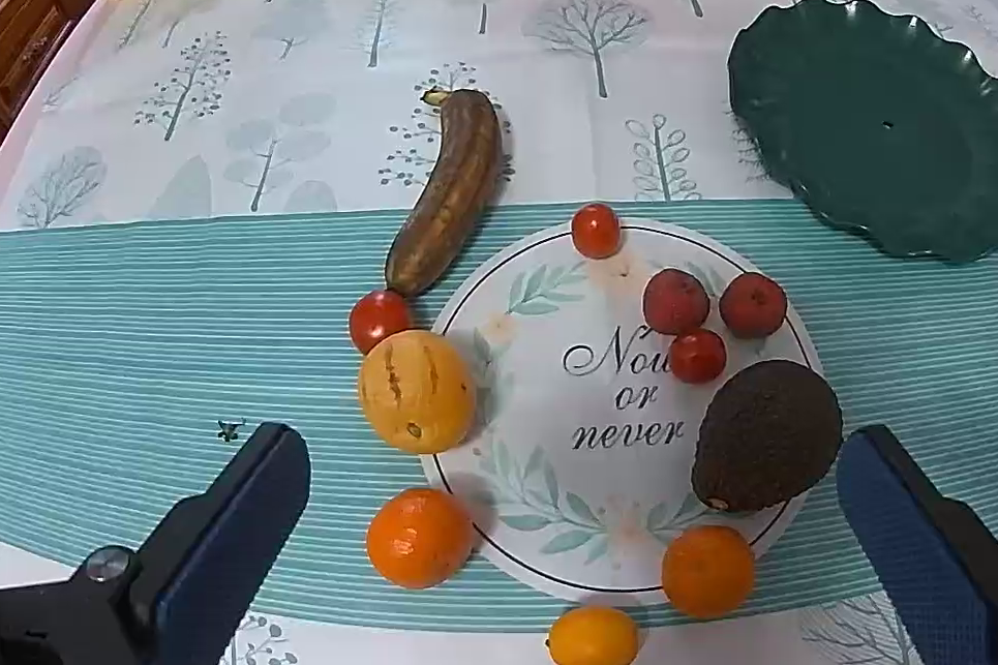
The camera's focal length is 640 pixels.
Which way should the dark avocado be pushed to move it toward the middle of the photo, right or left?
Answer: left
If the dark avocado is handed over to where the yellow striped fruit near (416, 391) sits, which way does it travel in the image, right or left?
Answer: left
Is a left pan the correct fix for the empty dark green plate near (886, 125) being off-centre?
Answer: no
